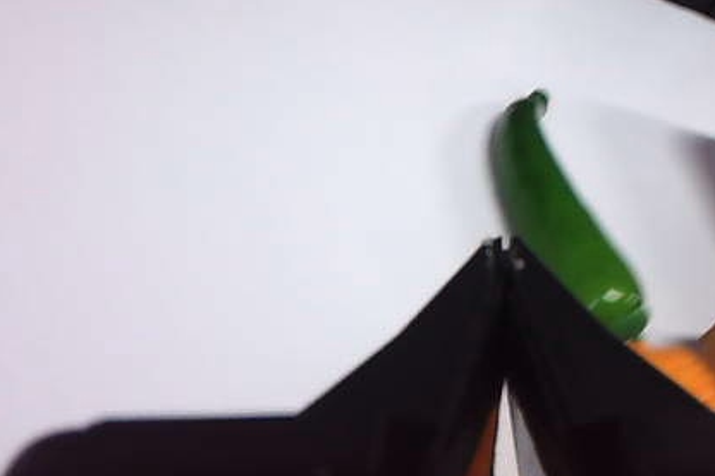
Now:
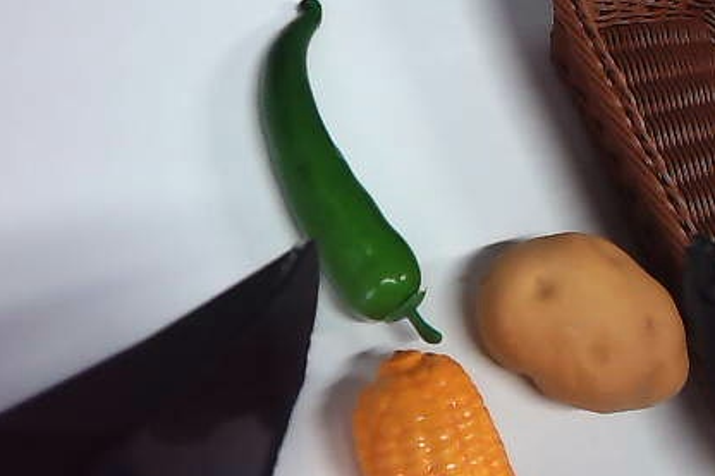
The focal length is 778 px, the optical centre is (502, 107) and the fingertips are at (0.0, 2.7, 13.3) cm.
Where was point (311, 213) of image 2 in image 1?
[540, 225]
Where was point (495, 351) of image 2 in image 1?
out of view
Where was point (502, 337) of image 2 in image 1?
out of view
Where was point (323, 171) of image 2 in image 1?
[557, 191]
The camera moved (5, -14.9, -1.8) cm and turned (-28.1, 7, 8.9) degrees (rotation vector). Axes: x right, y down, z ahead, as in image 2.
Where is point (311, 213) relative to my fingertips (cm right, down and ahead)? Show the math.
In image 1: (540, 225)
Lens distortion: small
With the camera's turn undone = (540, 225) rotated by (28.1, -7, -8.9) degrees = (430, -167)
Disparity in y = -167 - 213 = -380 px
Pixels from centre = -167 - 107 = -274 px
Depth = (focal length * move down - pixels from centre * move ahead) / disparity = (778 * (-14.9) - (-274) * (-1.8)) / (-380) = (-11592.2 - 493.2) / (-380) = -12085.4 / (-380) = 31.8 cm
Right of the camera = (x - centre x) * depth / focal length = (311 - 502) * 31.8 / 778 = -7.8 cm
Down from the camera = (y - centre y) * depth / focal length = (213 - 107) * 31.8 / 778 = 4.3 cm
Offset = (right, down, depth) - fingertips = (-7.8, 4.3, 31.8) - (0.0, 2.7, 13.3) = (-7.8, 1.6, 18.5) cm
Between the fingers? no
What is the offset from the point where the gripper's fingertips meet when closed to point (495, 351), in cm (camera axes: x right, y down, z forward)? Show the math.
In image 1: out of view, so can't triangulate
Estimated depth ~ 32.0 cm
Right of the camera = (x - centre x) * depth / focal length = (495 - 502) * 32.0 / 778 = -0.3 cm
Down from the camera = (y - centre y) * depth / focal length = (351 - 107) * 32.0 / 778 = 10.0 cm
Offset = (right, down, depth) - fingertips = (-0.3, 10.0, 32.0) - (0.0, 2.7, 13.3) = (-0.3, 7.3, 18.7) cm
Between the fingers? no
